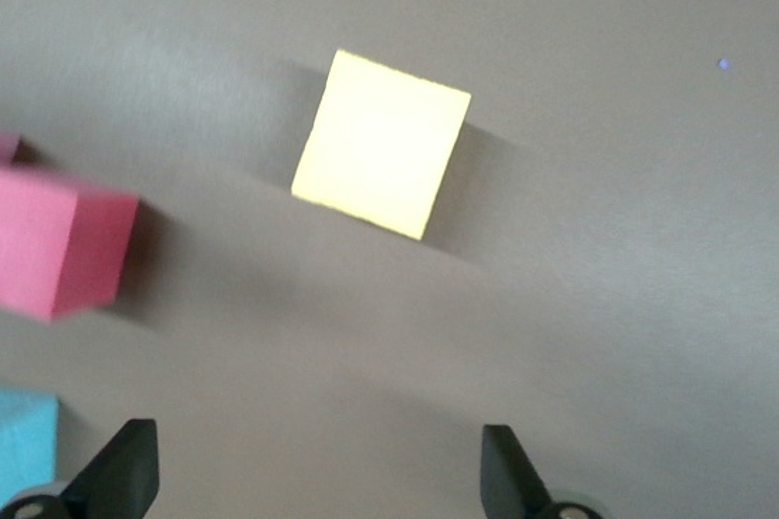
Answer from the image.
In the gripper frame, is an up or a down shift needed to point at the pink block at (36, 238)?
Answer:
up
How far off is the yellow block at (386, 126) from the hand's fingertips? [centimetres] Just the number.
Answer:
13.3
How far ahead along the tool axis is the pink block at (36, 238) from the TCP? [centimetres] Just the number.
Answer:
9.1
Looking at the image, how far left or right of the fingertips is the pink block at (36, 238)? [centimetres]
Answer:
13.6 left
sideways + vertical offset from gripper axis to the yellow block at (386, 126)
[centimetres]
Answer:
2.3 right, then 10.6 up
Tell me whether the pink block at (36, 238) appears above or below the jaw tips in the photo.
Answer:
above
